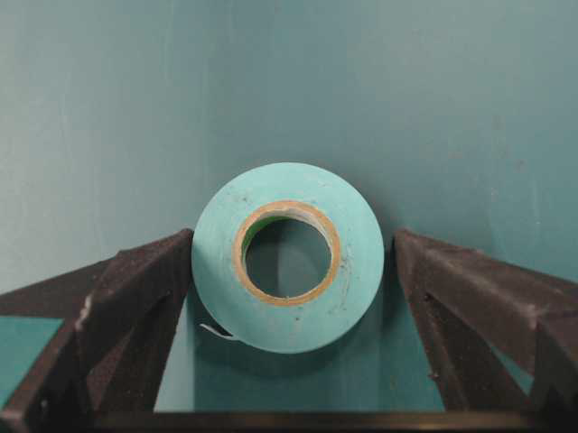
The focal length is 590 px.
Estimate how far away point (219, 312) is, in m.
0.16
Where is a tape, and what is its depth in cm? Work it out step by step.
Location: (303, 193)
Edge pixels: (288, 162), (288, 353)
Apparent size = 353 − 162 = 191 px
True size ≈ 5.3 cm
Depth = focal length × true size / apparent size = 590 × 5.3 / 191 = 16.4 cm
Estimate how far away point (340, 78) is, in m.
0.19
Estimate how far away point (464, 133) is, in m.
0.18
